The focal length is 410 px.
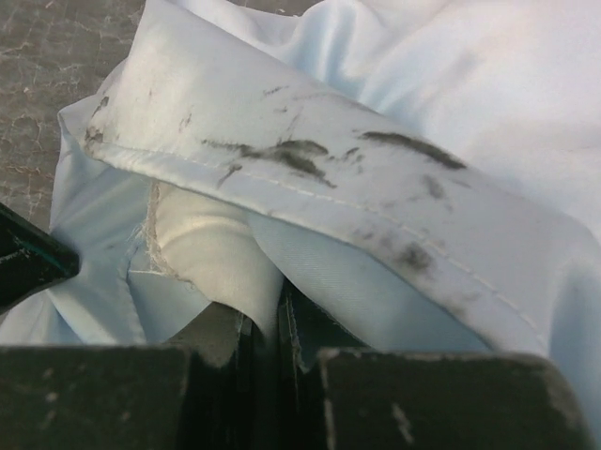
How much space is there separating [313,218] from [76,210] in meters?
0.173

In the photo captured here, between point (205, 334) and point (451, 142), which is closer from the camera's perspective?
point (205, 334)

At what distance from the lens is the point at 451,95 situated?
0.198 metres

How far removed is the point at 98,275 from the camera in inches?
8.11

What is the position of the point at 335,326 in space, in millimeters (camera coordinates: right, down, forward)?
(8, 22, 89)

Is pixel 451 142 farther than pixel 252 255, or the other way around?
pixel 451 142

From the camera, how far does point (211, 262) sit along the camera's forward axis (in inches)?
4.17

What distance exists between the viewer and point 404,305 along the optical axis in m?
0.098

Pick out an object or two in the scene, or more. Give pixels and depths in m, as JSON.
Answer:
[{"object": "smudged pillowcase hem", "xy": [346, 169], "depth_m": 0.098}, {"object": "pillow", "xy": [205, 248], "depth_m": 0.109}]

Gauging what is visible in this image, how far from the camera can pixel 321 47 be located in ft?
0.674

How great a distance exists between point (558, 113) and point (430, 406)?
21.0cm

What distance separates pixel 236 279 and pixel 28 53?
0.285 metres

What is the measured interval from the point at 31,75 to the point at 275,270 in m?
0.273

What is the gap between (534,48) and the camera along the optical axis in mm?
210

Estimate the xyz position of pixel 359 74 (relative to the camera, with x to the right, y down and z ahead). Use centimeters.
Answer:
(2.9, -7.4, 20.1)

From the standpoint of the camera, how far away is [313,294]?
0.100m

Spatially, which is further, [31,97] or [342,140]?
[31,97]

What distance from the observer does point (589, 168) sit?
183 mm
